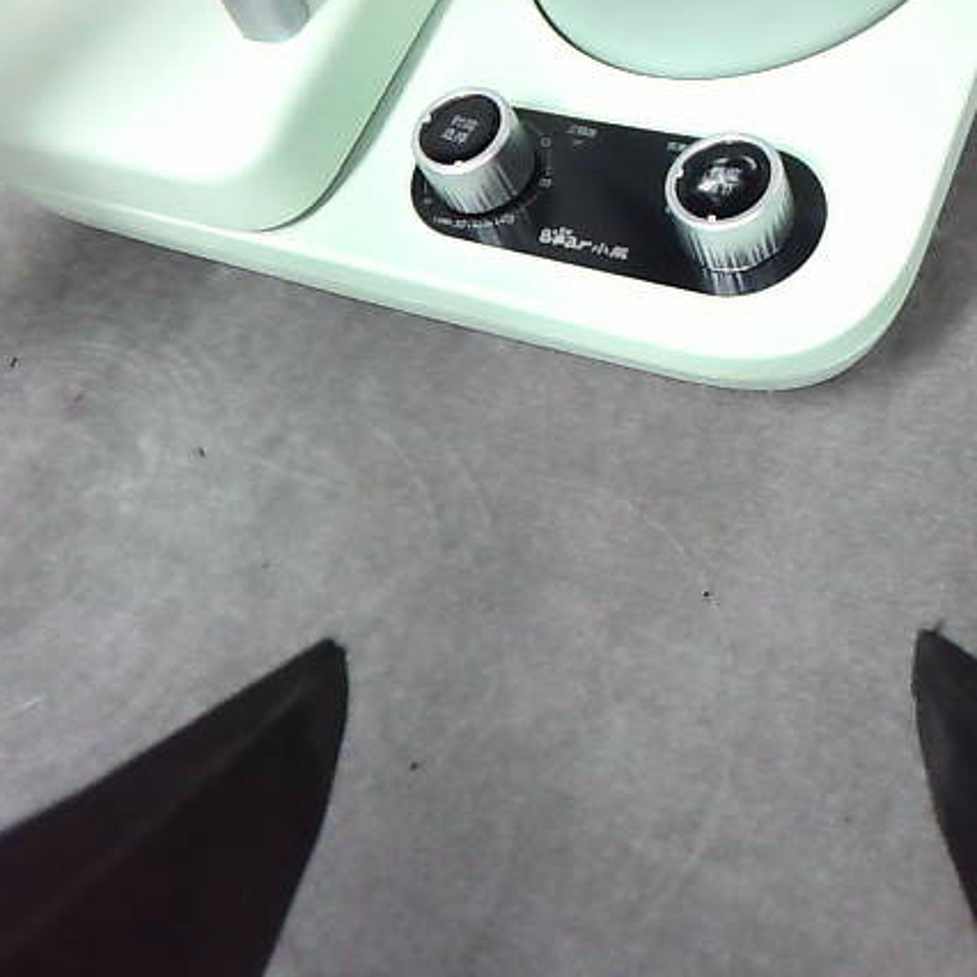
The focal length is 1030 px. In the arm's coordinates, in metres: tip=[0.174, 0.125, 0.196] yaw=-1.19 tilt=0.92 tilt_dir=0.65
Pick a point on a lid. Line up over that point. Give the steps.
Lid: at (102, 72)
Going straight down, the gripper lands at: (845, 852)
Error right in the image ~ -0.211 m
Error up in the image ~ 0.237 m
Image right, in the arm's axes = (cos(yaw), sin(yaw)) = (cos(-1.19), sin(-1.19)) = (0.372, -0.928)
Image up, in the arm's axes = (-sin(yaw), cos(yaw)) = (0.928, 0.372)
Move = error right * image right + error up * image up = -0.211 * (0.372, -0.928) + 0.237 * (0.928, 0.372) = (0.141, 0.284) m
New position = tip + move = (0.174, 0.125) + (0.141, 0.284) = (0.315, 0.409) m
Length of the move = sqrt(0.141**2 + 0.284**2) = 0.317 m
Lined up already (within 0.02 m)? 0.317 >= 0.02, so no
